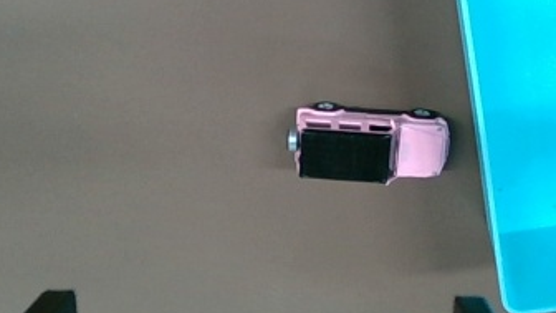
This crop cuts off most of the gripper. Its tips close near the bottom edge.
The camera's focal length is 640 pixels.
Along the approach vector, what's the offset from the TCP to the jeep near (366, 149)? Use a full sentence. Looking down the gripper's axis, the fingertips are behind the jeep near (366, 149) by 32.9cm.
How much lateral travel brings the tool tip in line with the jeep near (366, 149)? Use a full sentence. The off-center distance of the jeep near (366, 149) from the gripper centerline is 5.5cm right.
